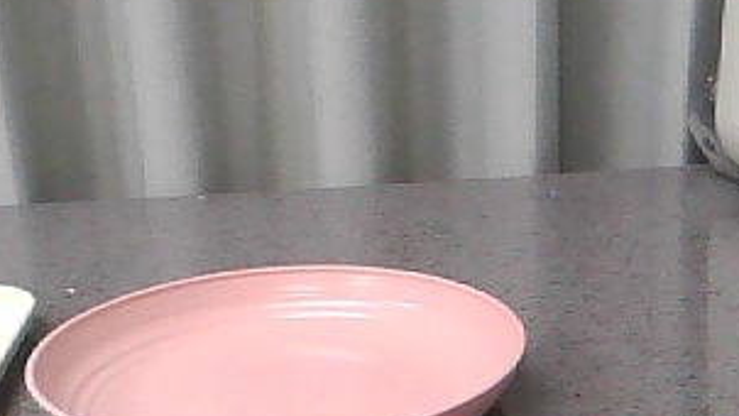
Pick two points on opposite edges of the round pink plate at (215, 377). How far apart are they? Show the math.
Physical size ≈ 18.2 cm
Endpoints: (28, 386), (514, 365)
Apparent size = √((514 − 28)² + (386 − 365)²) = 486 px
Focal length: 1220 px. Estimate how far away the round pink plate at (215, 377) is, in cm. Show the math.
Depth = focal length × physical size ÷ apparent size = 1220 × 18.2 ÷ 486 = 45.7 cm
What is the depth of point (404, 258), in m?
0.68
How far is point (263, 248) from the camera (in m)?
0.71
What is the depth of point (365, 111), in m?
0.84
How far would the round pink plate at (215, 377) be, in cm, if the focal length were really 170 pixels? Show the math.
Depth = focal length × physical size ÷ apparent size = 170 × 18.2 ÷ 486 = 6.4 cm
